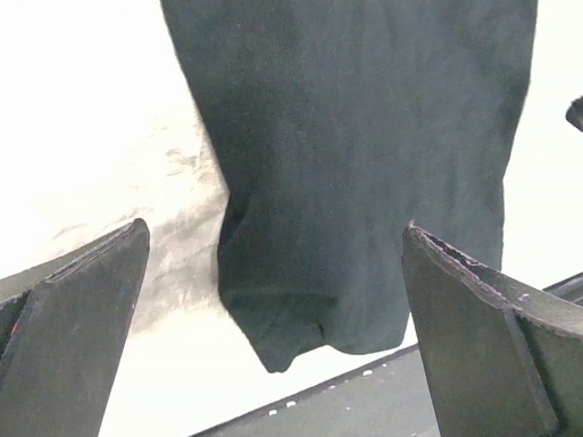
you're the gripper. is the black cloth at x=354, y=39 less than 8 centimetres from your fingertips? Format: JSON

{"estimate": false}

